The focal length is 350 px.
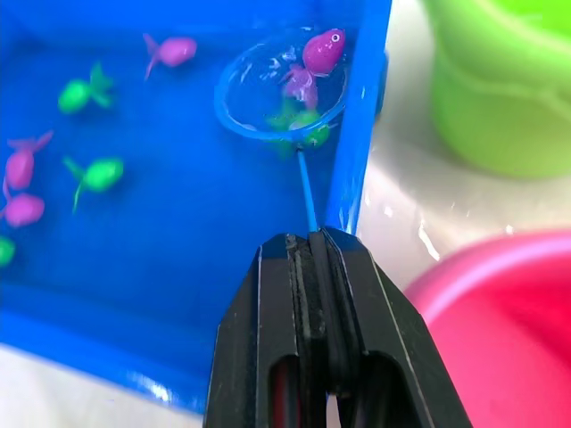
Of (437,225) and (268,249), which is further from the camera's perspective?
(437,225)

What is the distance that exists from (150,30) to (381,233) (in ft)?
0.594

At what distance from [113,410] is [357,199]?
6.18 inches

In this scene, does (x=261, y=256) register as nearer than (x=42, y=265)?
Yes

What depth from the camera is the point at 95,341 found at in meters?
0.104

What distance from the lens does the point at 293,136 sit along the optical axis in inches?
6.47

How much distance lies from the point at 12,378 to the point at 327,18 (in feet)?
0.838

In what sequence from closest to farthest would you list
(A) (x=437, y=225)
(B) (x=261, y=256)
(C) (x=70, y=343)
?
(B) (x=261, y=256)
(C) (x=70, y=343)
(A) (x=437, y=225)

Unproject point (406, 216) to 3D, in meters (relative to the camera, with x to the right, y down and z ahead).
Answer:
(0.061, 0.003, 0.177)

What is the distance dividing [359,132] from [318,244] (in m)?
0.061

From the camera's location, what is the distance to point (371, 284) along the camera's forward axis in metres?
0.065

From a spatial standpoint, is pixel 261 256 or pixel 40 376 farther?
pixel 40 376

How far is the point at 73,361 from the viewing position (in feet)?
0.340

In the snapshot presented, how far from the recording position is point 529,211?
0.166 meters

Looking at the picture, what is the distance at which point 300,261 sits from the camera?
2.91 inches

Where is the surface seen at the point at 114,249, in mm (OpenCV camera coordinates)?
(-90, 20, 183)

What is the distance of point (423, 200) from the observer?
17.8 centimetres

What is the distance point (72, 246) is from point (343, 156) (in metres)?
0.157

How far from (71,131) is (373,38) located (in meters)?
0.186

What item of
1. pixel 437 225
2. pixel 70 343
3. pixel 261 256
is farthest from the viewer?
pixel 437 225

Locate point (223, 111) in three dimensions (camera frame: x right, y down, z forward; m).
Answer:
(-0.033, -0.053, 0.184)

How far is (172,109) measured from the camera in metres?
0.206

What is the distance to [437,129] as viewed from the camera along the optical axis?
0.183 metres
